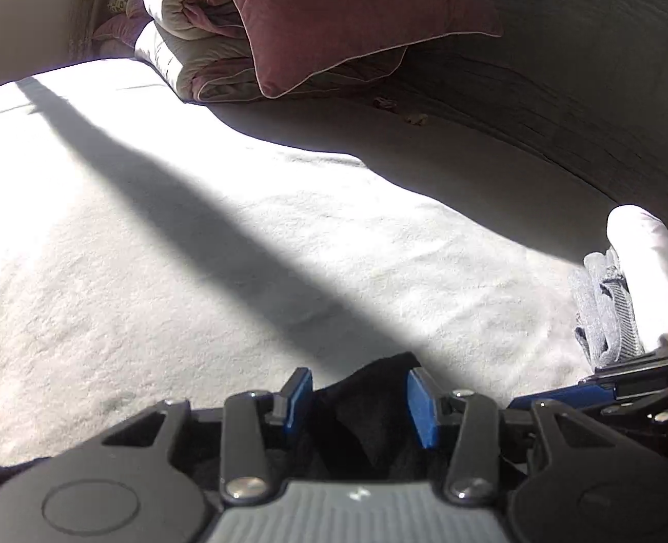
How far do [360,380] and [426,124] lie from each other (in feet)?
1.872

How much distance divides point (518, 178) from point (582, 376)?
359mm

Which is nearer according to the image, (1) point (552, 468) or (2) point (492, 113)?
(1) point (552, 468)

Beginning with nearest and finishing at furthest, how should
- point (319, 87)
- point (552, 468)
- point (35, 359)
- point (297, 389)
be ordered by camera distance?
point (552, 468), point (297, 389), point (35, 359), point (319, 87)

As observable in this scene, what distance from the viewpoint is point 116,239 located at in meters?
0.241

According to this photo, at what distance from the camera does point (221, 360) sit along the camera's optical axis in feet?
0.602

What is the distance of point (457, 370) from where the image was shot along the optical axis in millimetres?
208

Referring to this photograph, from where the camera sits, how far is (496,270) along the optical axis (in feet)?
0.988

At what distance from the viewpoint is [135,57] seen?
2.815ft

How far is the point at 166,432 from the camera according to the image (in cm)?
7.6

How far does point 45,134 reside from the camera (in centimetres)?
37.7

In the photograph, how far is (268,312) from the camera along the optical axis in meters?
0.217

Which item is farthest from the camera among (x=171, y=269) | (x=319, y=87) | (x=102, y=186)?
(x=319, y=87)

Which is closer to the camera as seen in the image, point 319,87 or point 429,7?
point 429,7

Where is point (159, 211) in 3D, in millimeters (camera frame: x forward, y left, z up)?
(278, 137, 48)

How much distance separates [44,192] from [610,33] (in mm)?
871

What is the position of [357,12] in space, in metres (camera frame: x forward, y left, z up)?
(0.435, -0.026, 0.354)

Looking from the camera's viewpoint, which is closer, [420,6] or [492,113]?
[420,6]

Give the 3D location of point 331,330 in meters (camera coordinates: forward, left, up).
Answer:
(0.215, 0.002, -0.033)

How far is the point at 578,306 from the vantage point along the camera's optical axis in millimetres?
281

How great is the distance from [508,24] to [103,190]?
75.6 cm

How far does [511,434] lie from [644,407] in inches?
2.87

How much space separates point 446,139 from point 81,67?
936mm
